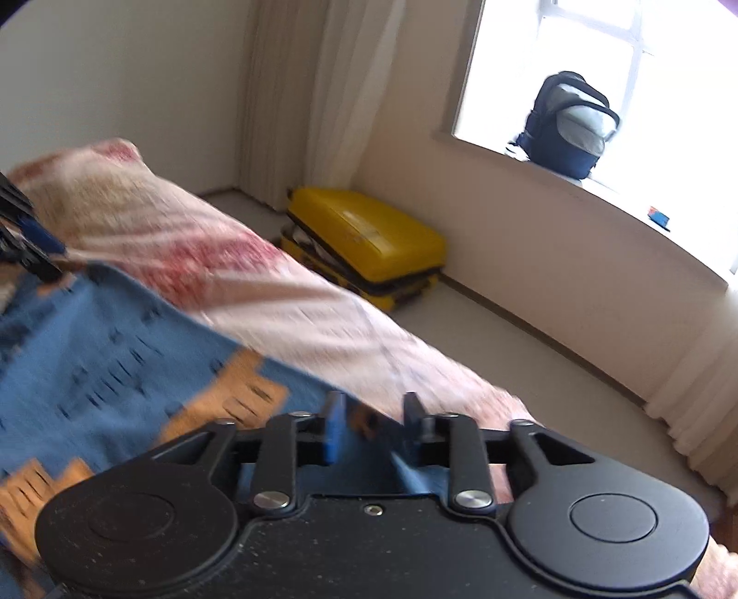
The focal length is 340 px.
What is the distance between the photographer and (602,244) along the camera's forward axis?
40.17 inches

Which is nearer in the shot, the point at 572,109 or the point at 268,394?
the point at 268,394

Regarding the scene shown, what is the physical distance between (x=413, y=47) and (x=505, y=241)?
0.92 m

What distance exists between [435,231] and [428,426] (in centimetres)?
143.2

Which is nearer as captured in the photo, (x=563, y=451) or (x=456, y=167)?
(x=563, y=451)

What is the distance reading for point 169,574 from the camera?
0.03 meters

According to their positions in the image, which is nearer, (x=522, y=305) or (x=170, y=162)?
(x=522, y=305)

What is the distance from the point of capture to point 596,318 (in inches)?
44.19

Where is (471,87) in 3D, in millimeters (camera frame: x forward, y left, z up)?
(1127, -394, 916)

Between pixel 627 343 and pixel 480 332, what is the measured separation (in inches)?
23.89

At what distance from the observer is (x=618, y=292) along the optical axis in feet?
3.39

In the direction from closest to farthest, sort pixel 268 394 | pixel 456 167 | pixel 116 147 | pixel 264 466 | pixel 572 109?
1. pixel 264 466
2. pixel 268 394
3. pixel 116 147
4. pixel 572 109
5. pixel 456 167

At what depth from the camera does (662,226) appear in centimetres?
98.3

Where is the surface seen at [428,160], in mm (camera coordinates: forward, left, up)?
(1327, -229, 647)

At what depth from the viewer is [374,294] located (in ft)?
4.02

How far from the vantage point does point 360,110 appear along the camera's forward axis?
1.29 meters

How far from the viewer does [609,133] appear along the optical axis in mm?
965

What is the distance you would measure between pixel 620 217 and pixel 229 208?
6.481 ft

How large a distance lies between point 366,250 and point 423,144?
0.56 meters

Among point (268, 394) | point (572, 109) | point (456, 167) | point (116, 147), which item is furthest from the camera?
point (456, 167)

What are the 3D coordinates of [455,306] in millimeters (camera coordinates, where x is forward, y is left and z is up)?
(1390, -338, 39)

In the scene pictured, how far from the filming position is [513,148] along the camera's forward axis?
4.145 feet

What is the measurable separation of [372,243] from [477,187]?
49.8cm
